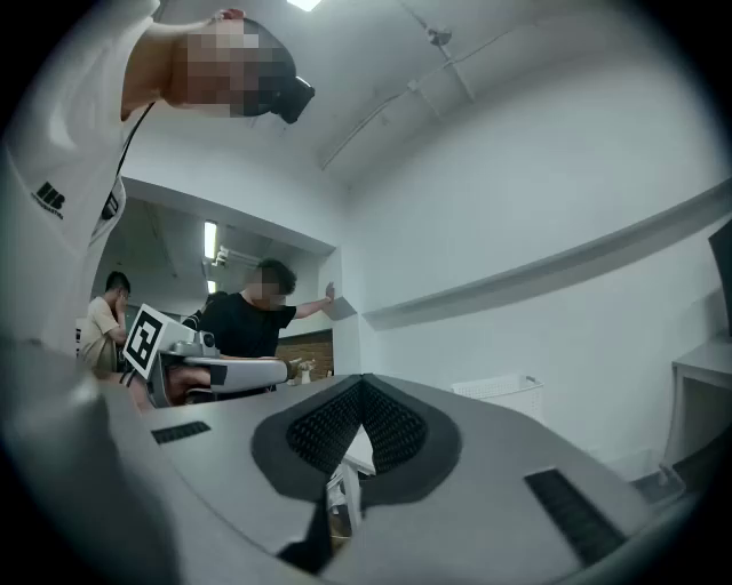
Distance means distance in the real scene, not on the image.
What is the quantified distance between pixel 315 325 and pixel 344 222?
1349 millimetres

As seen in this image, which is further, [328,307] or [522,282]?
[328,307]

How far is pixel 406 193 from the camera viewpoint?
137.1cm

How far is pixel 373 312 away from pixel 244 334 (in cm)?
97.0

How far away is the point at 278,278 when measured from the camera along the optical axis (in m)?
0.95

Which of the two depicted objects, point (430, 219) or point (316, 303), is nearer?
point (430, 219)

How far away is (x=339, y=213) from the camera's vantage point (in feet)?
6.02

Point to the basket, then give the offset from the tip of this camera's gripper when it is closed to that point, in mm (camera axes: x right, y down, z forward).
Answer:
(500, 392), offset (678, 453, 527)

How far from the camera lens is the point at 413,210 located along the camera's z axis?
4.228 ft

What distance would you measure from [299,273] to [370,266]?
6.172ft

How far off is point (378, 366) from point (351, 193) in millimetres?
2032

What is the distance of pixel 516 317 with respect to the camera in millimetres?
803

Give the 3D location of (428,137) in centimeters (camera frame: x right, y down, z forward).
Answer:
(62.7, -148.4, 127.9)

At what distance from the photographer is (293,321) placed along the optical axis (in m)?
2.71

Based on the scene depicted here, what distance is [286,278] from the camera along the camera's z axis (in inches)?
38.51

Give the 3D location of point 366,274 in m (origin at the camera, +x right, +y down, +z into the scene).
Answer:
(0.024, -0.139, 1.551)

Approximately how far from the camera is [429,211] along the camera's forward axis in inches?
46.45
